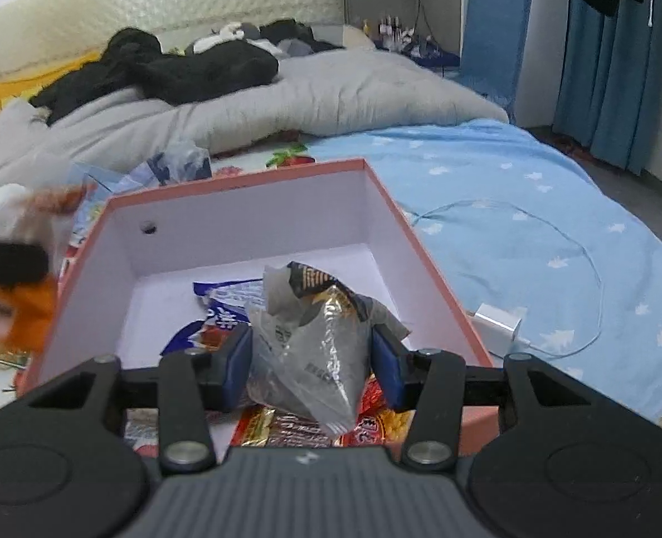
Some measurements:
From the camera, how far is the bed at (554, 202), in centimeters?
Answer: 58.1 centimeters
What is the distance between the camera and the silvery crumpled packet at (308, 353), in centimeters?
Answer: 12.3 centimeters
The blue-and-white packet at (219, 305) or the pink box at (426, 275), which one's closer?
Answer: the pink box
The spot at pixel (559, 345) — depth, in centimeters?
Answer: 36.7 centimeters
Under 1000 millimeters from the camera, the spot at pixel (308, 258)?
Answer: yep
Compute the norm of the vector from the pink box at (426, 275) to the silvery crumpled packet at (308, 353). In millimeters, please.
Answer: 208 millimeters
